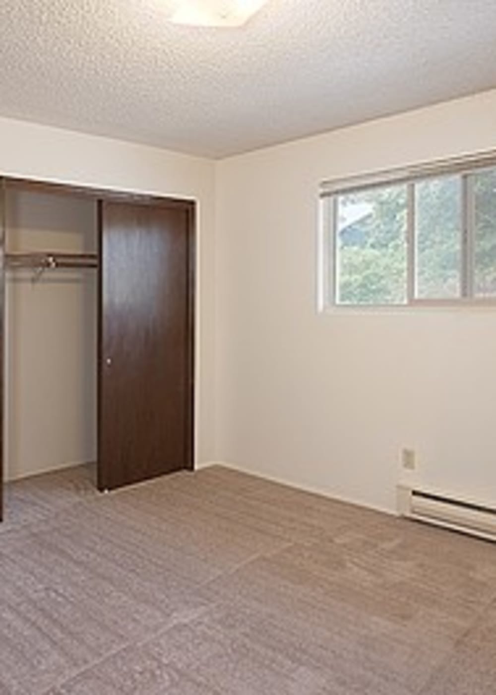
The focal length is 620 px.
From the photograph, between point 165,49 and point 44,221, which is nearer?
point 165,49

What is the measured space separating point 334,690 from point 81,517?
205 cm

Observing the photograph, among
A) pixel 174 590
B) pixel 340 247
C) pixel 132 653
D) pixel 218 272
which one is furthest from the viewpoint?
pixel 218 272

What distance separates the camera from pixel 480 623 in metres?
2.42

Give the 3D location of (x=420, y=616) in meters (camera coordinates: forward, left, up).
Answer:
(2.47, -0.69, -1.08)

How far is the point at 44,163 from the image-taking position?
3729mm

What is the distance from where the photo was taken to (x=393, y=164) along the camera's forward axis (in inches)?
141

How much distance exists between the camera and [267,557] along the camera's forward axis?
10.0 feet

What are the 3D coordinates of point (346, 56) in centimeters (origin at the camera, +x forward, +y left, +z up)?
(267, -43, 126)

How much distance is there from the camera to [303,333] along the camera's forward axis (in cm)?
412

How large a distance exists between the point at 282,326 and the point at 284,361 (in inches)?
9.5

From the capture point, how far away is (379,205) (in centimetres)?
377

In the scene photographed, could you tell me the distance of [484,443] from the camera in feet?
10.7

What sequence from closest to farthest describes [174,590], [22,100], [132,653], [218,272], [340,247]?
1. [132,653]
2. [174,590]
3. [22,100]
4. [340,247]
5. [218,272]

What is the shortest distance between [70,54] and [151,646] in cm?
241

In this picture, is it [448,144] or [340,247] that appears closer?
[448,144]

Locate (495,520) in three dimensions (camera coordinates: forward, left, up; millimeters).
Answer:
(3158, -1271, -887)

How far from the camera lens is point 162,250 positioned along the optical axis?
441 cm

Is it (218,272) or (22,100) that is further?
(218,272)

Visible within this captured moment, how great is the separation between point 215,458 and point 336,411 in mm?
1281

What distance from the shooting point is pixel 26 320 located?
4418 mm

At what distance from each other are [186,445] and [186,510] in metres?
0.92

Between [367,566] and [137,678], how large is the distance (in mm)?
1282
